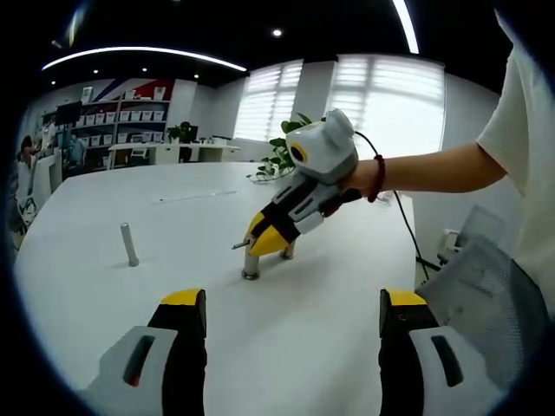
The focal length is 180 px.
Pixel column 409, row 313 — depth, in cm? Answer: I'd estimate 7.2 centimeters.
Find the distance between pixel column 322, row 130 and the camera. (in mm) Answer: 184 millimeters.
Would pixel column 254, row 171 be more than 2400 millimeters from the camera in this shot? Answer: no
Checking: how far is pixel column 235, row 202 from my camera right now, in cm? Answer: Approximately 50.4 centimeters.
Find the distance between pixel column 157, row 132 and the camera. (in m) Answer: Roughly 3.520 meters from the viewpoint.
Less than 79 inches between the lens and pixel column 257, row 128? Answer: no
